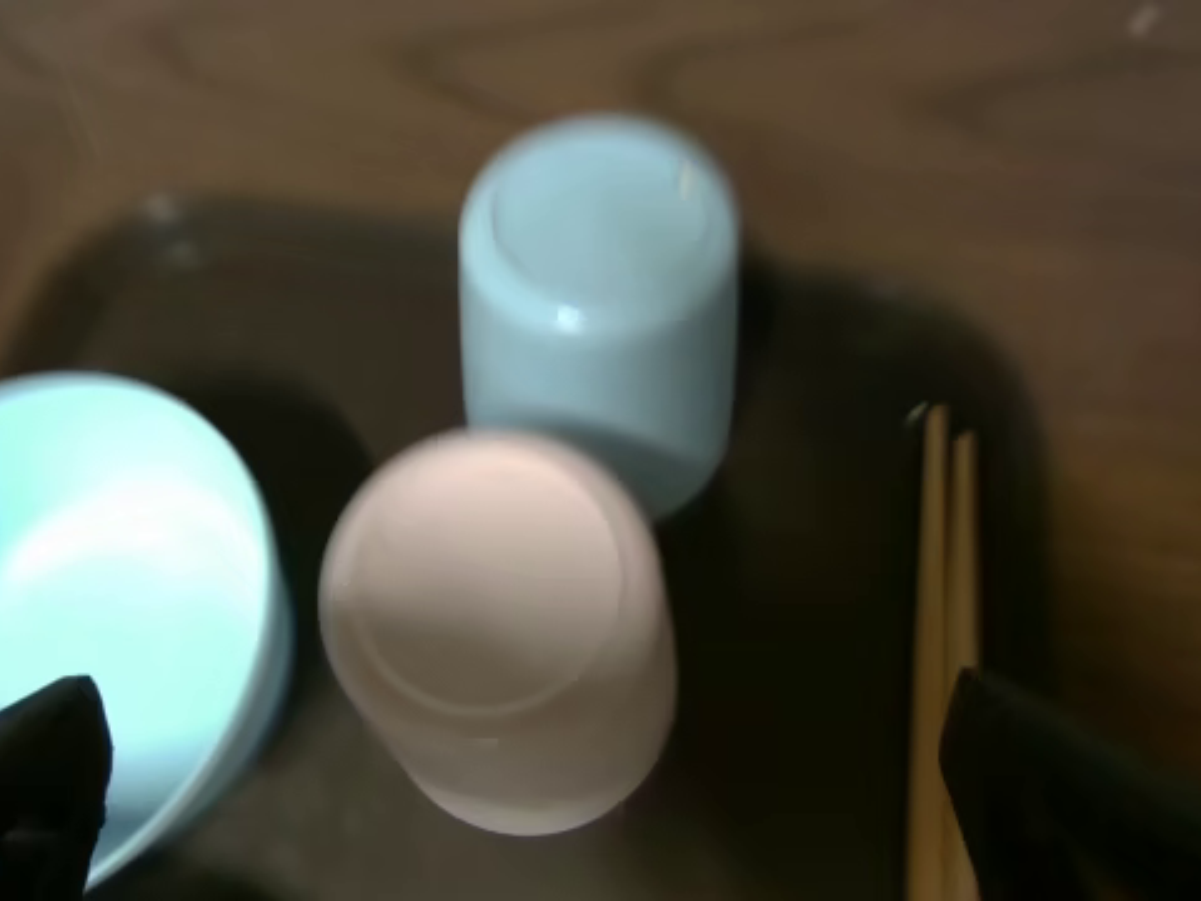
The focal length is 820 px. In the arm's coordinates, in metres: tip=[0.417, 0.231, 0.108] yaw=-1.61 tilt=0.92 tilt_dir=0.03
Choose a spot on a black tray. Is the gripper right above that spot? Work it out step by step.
Black tray: pixel (273, 309)
Where the gripper would land: (555, 786)
Error right in the picture: about -0.095 m
Error up in the picture: about 0.150 m
Picture right, in the arm's axes = (cos(yaw), sin(yaw)) = (cos(-1.61), sin(-1.61)) = (-0.039, -0.999)
Picture up, in the arm's axes = (-sin(yaw), cos(yaw)) = (0.999, -0.039)
Move = error right * picture right + error up * picture up = -0.095 * (-0.039, -0.999) + 0.150 * (0.999, -0.039) = (0.154, 0.089) m
Target = tip + move = (0.417, 0.231) + (0.154, 0.089) = (0.571, 0.320) m
Distance to move = sqrt(0.154^2 + 0.089^2) = 0.178 m
Lined up (within 0.02 m)? 0.178 >= 0.02, so no
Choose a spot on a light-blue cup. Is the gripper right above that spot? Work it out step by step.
Light-blue cup: pixel (601, 213)
Where the gripper would land: (555, 786)
Error right in the picture: about 0.012 m
Error up in the picture: about 0.106 m
Picture right, in the arm's axes = (cos(yaw), sin(yaw)) = (cos(-1.61), sin(-1.61)) = (-0.039, -0.999)
Picture up, in the arm's axes = (-sin(yaw), cos(yaw)) = (0.999, -0.039)
Move = error right * picture right + error up * picture up = 0.012 * (-0.039, -0.999) + 0.106 * (0.999, -0.039) = (0.105, -0.016) m
Target = tip + move = (0.417, 0.231) + (0.105, -0.016) = (0.522, 0.215) m
Distance to move = sqrt(0.105^2 + (-0.016)^2) = 0.106 m
Lined up (within 0.02 m)? 0.106 >= 0.02, so no
